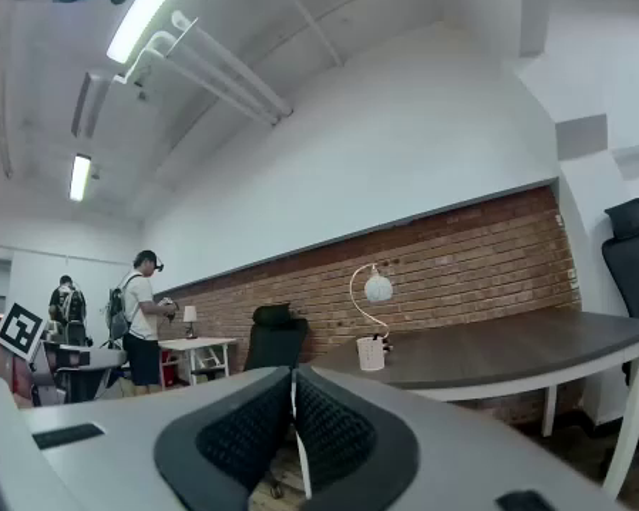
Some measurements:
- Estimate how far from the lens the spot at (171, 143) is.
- 2.29 m
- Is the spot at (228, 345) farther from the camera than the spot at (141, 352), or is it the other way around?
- The spot at (228, 345)
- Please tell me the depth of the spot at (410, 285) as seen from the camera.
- 1.29 m
